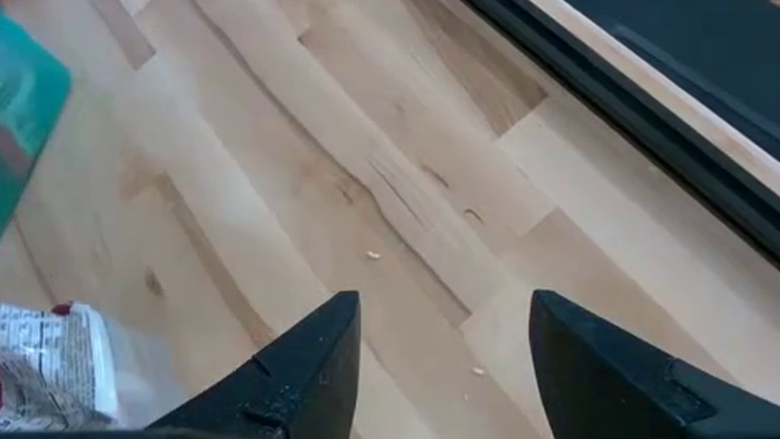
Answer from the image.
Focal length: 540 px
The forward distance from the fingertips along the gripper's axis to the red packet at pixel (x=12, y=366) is 12 cm.
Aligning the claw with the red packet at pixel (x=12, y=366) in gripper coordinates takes 20 cm to the left and 9 cm down.
